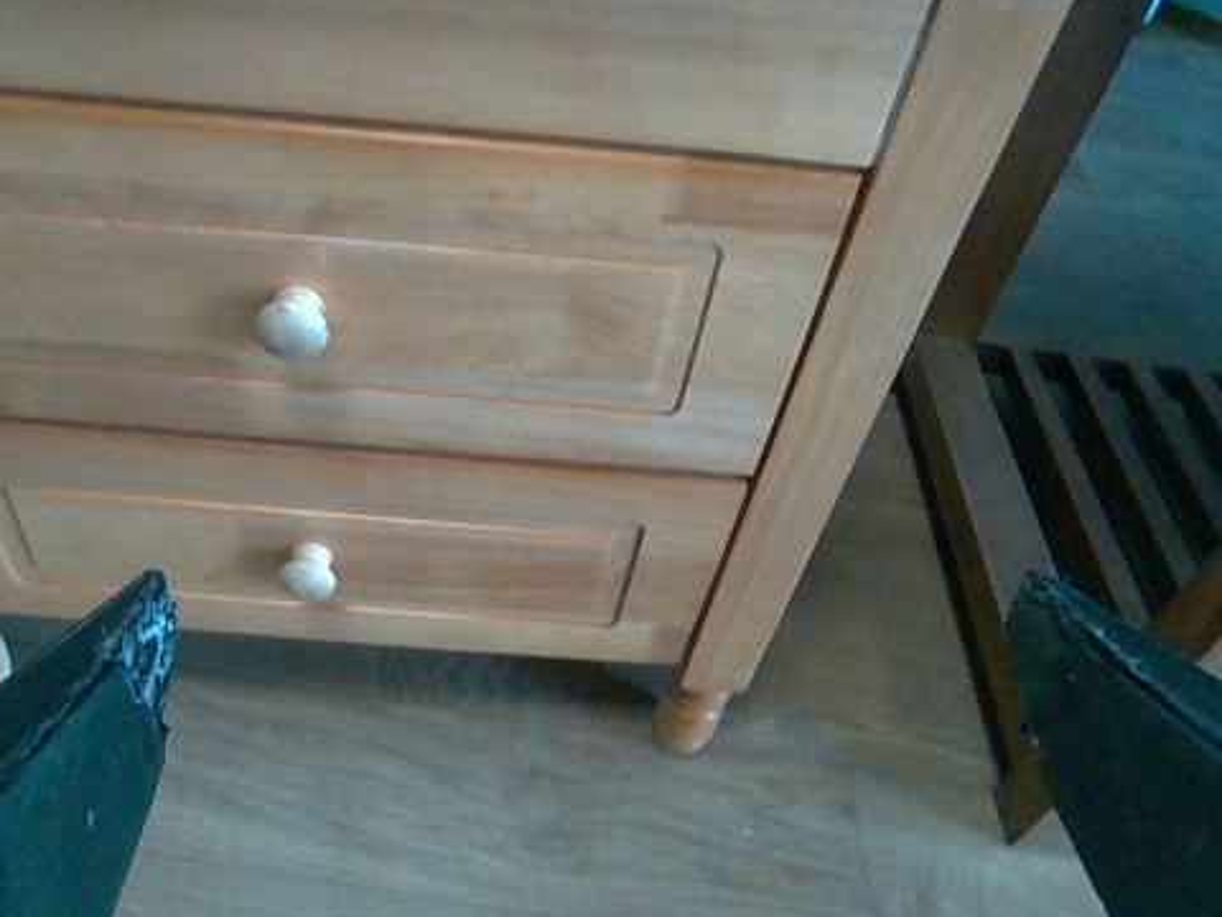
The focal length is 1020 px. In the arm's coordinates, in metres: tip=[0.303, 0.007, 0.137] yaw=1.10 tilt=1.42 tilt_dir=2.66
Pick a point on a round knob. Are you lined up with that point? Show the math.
Round knob: pixel (294, 329)
Spot straight below the gripper: below the picture
Gap right in the picture ≈ -0.069 m
Gap up in the picture ≈ 0.215 m
Picture right, in the arm's axes = (cos(yaw), sin(yaw)) = (cos(1.10), sin(1.10)) = (0.454, 0.891)
Picture up, in the arm's axes = (-sin(yaw), cos(yaw)) = (-0.891, 0.454)
Move = gap right × picture right + gap up × picture up = -0.069 × (0.454, 0.891) + 0.215 × (-0.891, 0.454) = (-0.223, 0.036) m
Goal = tip + move = (0.303, 0.007) + (-0.223, 0.036) = (0.080, 0.043) m
Distance to move = √((-0.223)² + 0.036²) = 0.226 m
Lined up (within 0.02 m)? 0.226 ≥ 0.02, so no
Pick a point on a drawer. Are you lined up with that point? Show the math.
Drawer: pixel (507, 559)
Spot straight below the gripper: below the picture
Gap right in the picture ≈ 0.014 m
Gap up in the picture ≈ 0.244 m
Picture right, in the arm's axes = (cos(yaw), sin(yaw)) = (cos(1.10), sin(1.10)) = (0.454, 0.891)
Picture up, in the arm's axes = (-sin(yaw), cos(yaw)) = (-0.891, 0.454)
Move = gap right × picture right + gap up × picture up = 0.014 × (0.454, 0.891) + 0.244 × (-0.891, 0.454) = (-0.211, 0.123) m
Goal = tip + move = (0.303, 0.007) + (-0.211, 0.123) = (0.092, 0.130) m
Distance to move = √((-0.211)² + 0.123²) = 0.244 m
Lined up (within 0.02 m)? 0.244 ≥ 0.02, so no
